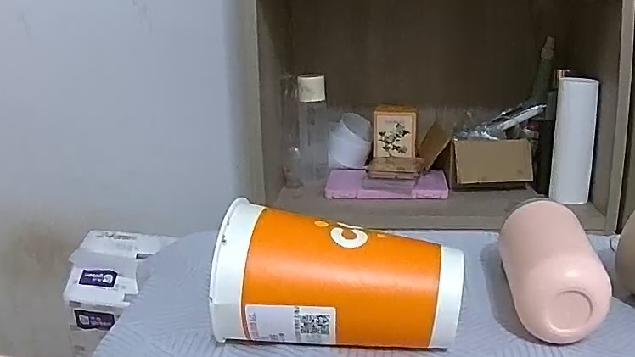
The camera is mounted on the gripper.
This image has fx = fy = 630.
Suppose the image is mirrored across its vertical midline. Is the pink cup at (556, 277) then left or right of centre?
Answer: Left.
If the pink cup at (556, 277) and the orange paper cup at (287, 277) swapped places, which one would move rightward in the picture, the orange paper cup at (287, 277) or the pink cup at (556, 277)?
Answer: The orange paper cup.
